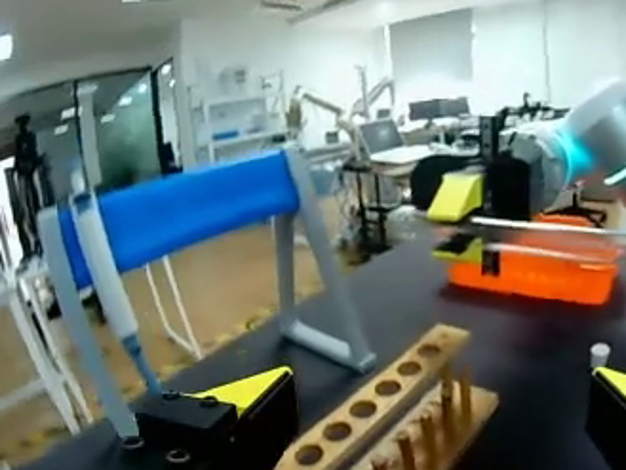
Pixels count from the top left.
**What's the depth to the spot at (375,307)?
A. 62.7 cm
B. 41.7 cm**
A. 62.7 cm

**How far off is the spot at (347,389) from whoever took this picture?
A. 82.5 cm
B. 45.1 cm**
B. 45.1 cm

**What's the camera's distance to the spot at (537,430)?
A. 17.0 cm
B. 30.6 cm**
B. 30.6 cm

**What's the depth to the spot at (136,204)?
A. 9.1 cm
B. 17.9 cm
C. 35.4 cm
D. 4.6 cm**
C. 35.4 cm

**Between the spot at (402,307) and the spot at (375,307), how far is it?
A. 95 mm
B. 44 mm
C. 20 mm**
B. 44 mm

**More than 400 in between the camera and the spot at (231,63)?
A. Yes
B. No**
B. No

